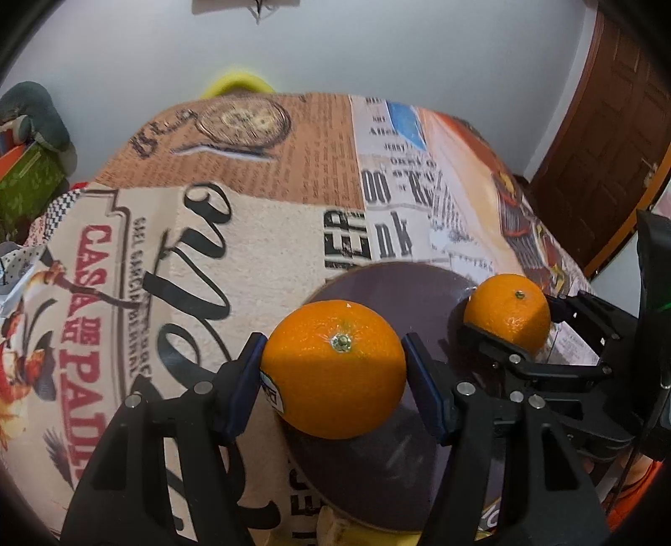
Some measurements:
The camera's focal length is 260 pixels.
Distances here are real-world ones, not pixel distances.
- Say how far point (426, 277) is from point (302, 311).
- 12.7 centimetres
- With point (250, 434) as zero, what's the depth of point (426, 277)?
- 7.8 centimetres
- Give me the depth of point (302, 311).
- 10.4 centimetres
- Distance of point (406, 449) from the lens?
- 12.3 centimetres
